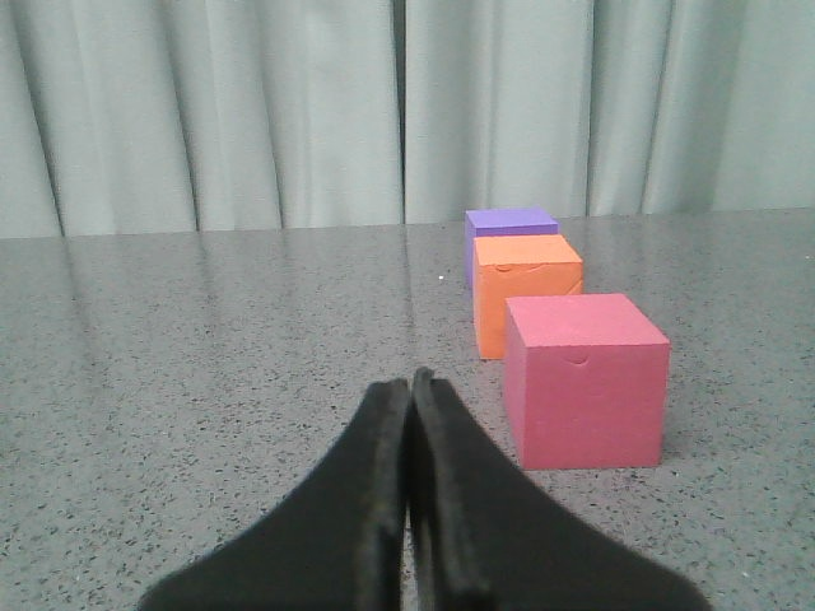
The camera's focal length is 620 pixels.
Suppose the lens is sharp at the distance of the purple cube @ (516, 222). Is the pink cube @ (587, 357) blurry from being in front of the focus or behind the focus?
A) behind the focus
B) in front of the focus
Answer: B
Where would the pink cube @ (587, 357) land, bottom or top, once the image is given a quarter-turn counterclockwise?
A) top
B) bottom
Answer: A
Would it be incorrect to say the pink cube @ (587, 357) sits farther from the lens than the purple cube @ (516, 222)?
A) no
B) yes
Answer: B
